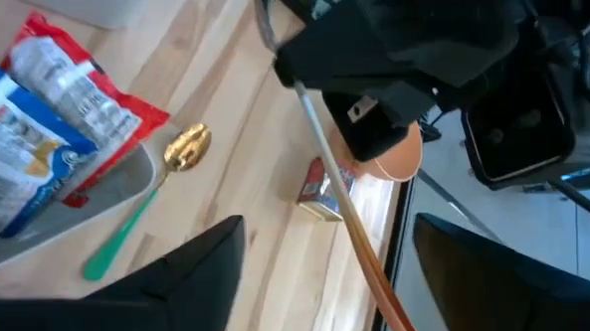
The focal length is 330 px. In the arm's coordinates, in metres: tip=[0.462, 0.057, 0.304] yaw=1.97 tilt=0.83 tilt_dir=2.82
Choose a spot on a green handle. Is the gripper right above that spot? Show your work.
Green handle: pixel (122, 240)
Going straight down, the gripper lands at: (149, 245)
Error right in the picture ≈ -0.027 m
Error up in the picture ≈ 0.005 m
Picture right, in the arm's axes = (cos(yaw), sin(yaw)) = (cos(1.97), sin(1.97)) = (-0.389, 0.921)
Picture up, in the arm's axes = (-sin(yaw), cos(yaw)) = (-0.921, -0.389)
Move = error right · picture right + error up · picture up = -0.027 · (-0.389, 0.921) + 0.005 · (-0.921, -0.389) = (0.006, -0.027) m
Target = tip + move = (0.462, 0.057) + (0.006, -0.027) = (0.468, 0.030) m
Length of the move = √(0.006² + (-0.027)²) = 0.028 m
Lined up (within 0.02 m)? 0.028 ≥ 0.02, so no
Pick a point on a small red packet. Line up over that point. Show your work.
Small red packet: pixel (322, 192)
Going straight down, the gripper lands at: (149, 245)
Error right in the picture ≈ 0.214 m
Error up in the picture ≈ 0.078 m
Picture right, in the arm's axes = (cos(yaw), sin(yaw)) = (cos(1.97), sin(1.97)) = (-0.389, 0.921)
Picture up, in the arm's axes = (-sin(yaw), cos(yaw)) = (-0.921, -0.389)
Move = error right · picture right + error up · picture up = 0.214 · (-0.389, 0.921) + 0.078 · (-0.921, -0.389) = (-0.155, 0.167) m
Target = tip + move = (0.462, 0.057) + (-0.155, 0.167) = (0.307, 0.224) m
Length of the move = √((-0.155)² + 0.167²) = 0.228 m
Already lined up (within 0.02 m)? 0.228 ≥ 0.02, so no
